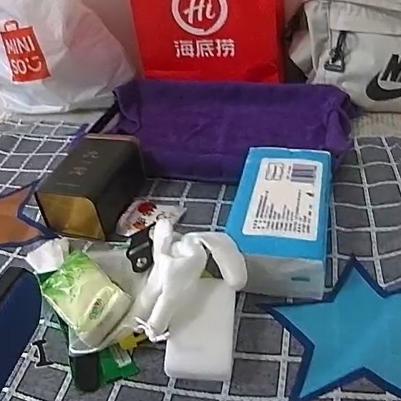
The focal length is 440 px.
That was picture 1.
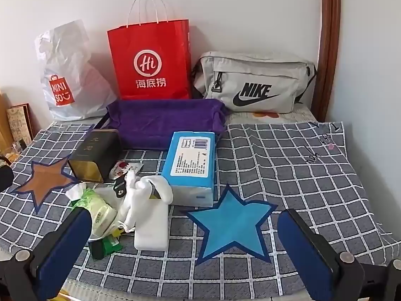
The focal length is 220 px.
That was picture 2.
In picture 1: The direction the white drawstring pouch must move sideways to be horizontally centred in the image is right.
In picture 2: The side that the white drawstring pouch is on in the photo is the left.
